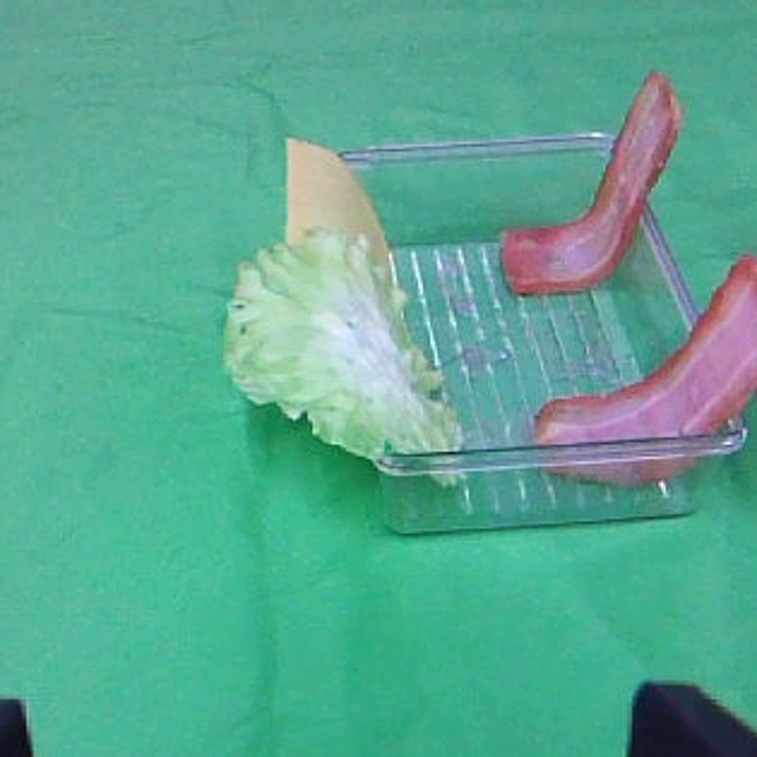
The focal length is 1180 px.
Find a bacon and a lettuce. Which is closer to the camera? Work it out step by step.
Bacon: at (549, 260), depth ~ 54.7 cm
Lettuce: at (318, 344), depth ~ 43.6 cm
Depths: 43.6 < 54.7
Closer to the camera: lettuce
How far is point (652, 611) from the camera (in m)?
0.427
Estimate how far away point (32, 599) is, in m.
0.432
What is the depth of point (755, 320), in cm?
40.8
